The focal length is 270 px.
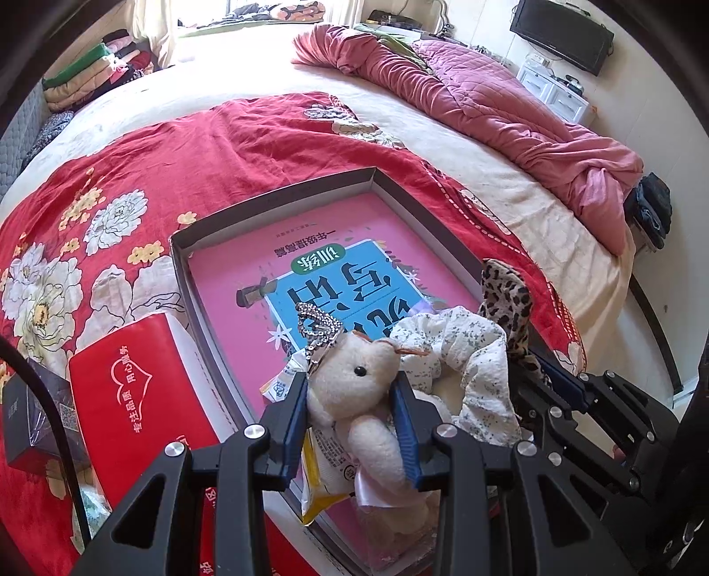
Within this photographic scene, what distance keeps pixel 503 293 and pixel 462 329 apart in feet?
0.099

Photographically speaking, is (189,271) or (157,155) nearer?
(189,271)

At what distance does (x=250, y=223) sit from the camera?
0.758 ft

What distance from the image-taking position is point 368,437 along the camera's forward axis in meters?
0.095

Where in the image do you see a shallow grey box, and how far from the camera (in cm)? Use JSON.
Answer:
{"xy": [274, 199], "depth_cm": 23.3}

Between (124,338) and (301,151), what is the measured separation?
1.017 ft

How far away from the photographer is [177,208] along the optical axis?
0.804 ft

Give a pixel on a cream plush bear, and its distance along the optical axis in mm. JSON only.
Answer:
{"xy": [354, 376], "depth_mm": 105}

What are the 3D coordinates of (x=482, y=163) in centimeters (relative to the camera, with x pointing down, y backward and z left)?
(-27.4, -41.3, -24.4)

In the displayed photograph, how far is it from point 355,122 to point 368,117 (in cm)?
6.5

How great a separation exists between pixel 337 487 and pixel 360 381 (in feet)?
0.183

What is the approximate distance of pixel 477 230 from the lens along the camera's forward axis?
11.36 inches

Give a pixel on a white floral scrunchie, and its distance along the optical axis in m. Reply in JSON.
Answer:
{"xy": [461, 346], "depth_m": 0.134}

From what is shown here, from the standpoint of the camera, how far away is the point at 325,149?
312 mm

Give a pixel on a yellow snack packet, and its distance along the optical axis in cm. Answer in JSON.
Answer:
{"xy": [318, 478], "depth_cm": 11.0}

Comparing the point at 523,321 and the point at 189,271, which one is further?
the point at 189,271

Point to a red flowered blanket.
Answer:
[133, 168]

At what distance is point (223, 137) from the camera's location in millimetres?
326

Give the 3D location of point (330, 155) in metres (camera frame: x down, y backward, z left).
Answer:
(-0.200, -0.311, 0.028)

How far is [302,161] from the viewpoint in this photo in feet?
0.998

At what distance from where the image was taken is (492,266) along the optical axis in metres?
0.136

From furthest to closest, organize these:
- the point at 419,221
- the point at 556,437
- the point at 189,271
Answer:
the point at 419,221 > the point at 189,271 > the point at 556,437
